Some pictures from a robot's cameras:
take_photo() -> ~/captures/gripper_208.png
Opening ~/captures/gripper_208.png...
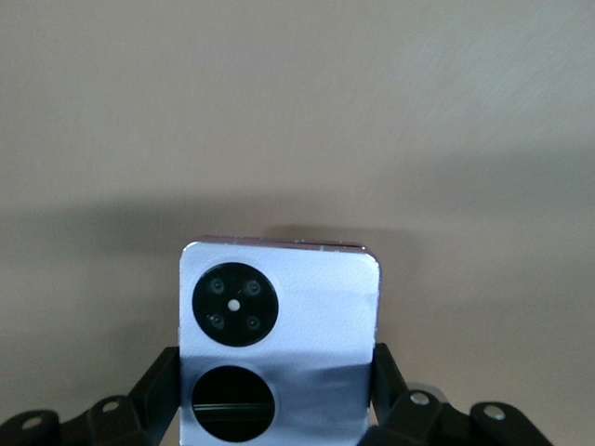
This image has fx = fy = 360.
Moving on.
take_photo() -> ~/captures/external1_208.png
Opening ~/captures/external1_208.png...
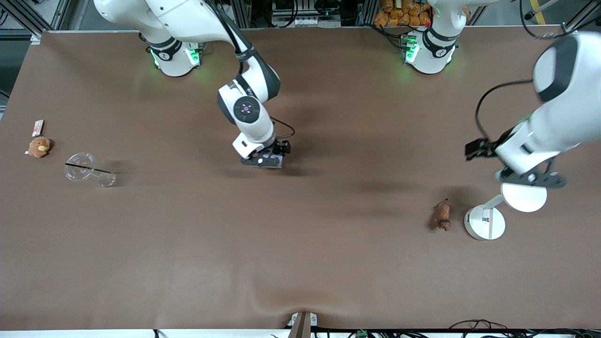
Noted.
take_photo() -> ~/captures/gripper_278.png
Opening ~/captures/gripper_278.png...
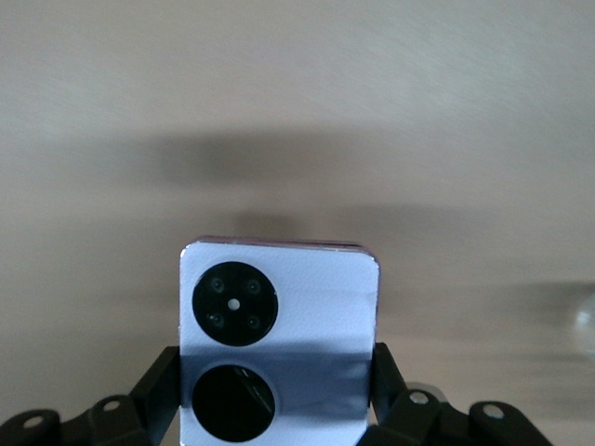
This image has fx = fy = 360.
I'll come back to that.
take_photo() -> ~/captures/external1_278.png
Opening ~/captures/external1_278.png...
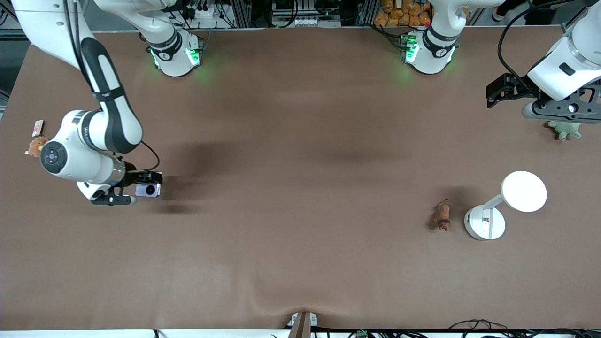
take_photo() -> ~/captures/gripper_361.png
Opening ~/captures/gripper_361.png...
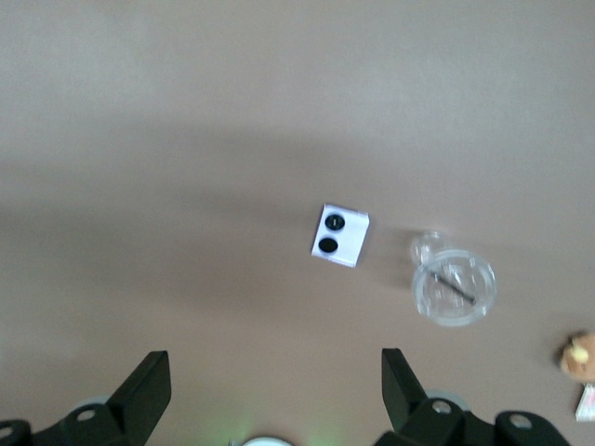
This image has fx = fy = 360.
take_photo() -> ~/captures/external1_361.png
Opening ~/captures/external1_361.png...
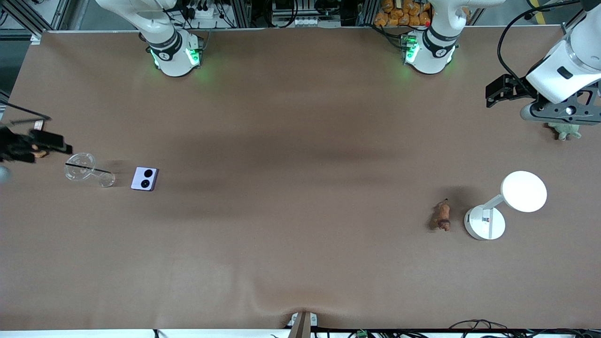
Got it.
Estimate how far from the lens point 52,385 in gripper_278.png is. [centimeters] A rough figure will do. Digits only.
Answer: 28
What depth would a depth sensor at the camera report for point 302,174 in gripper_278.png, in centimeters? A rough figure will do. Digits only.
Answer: 21
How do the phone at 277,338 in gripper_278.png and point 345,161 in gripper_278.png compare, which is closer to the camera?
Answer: phone at 277,338 in gripper_278.png
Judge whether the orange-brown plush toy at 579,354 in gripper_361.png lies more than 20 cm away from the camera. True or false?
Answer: True.
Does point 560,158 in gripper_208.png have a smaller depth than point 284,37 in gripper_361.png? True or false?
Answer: True.
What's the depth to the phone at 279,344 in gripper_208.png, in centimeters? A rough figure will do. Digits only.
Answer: 13
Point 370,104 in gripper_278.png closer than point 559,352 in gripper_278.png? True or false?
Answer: True.
